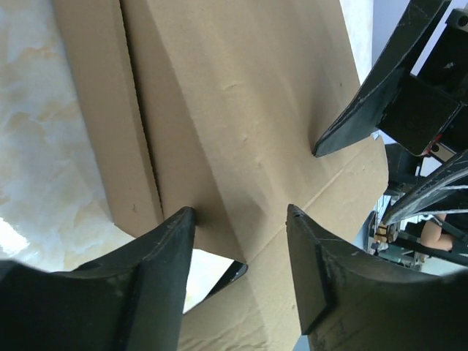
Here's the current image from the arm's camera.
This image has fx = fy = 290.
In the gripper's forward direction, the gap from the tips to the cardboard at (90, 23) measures 0.07m.
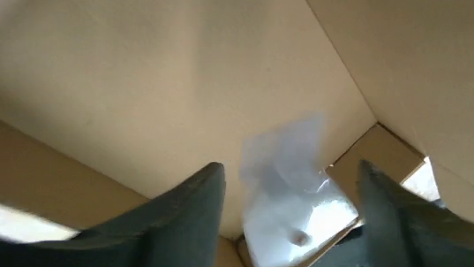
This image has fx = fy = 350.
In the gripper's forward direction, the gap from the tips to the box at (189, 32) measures 0.10m.
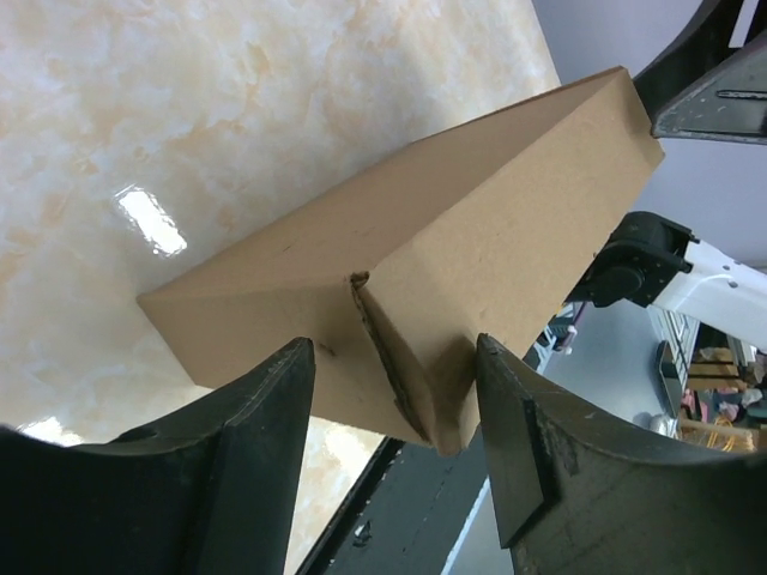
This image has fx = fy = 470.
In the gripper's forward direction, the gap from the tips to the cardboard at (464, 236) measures 0.03m.
